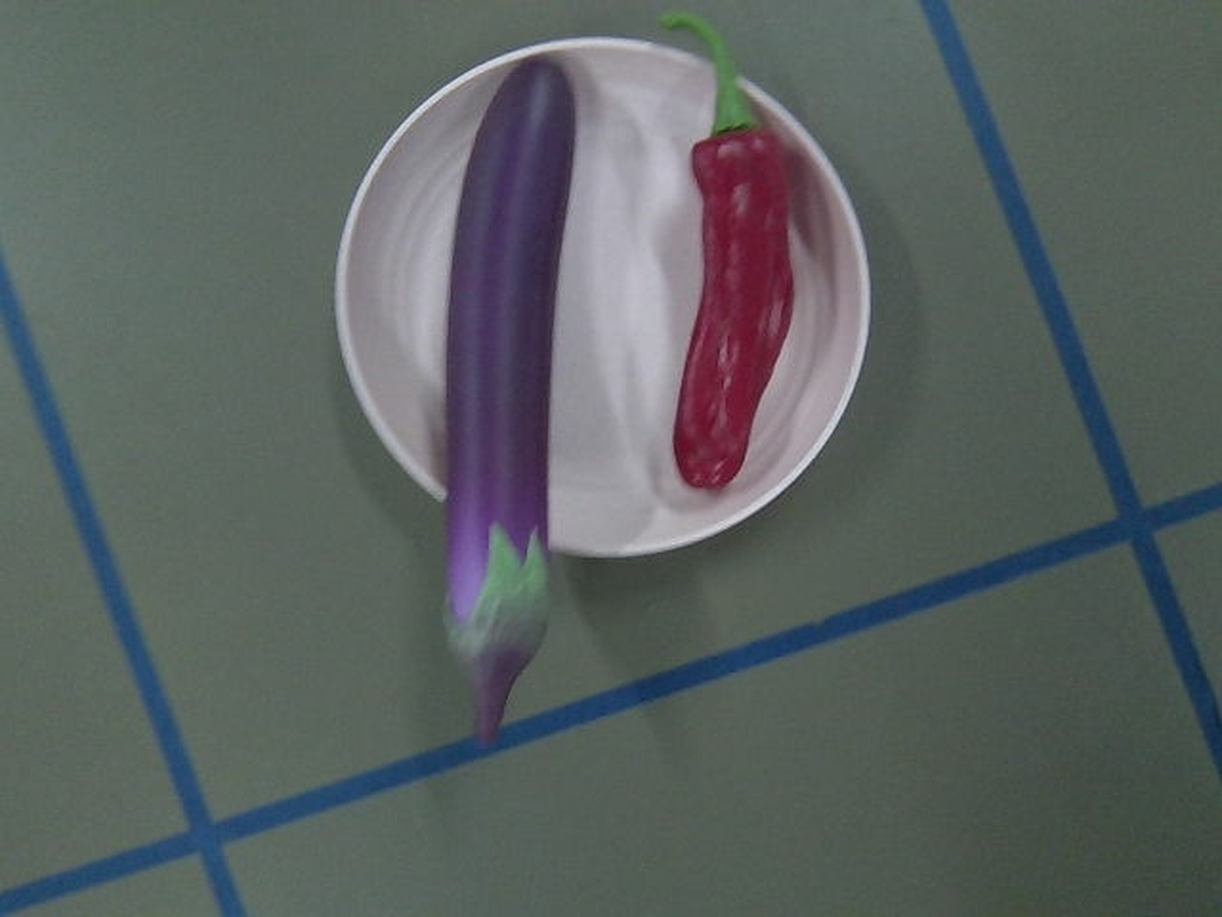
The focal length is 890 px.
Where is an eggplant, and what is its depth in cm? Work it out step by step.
Location: (520, 167)
Endpoints: (447, 396), (548, 402)
Apparent size = √((548 − 447)² + (402 − 396)²) = 101 px
True size ≈ 3.7 cm
Depth = focal length × true size ÷ apparent size = 890 × 3.7 ÷ 101 = 32.6 cm
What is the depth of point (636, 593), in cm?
35.9
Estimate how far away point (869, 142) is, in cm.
35.5
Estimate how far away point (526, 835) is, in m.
0.360
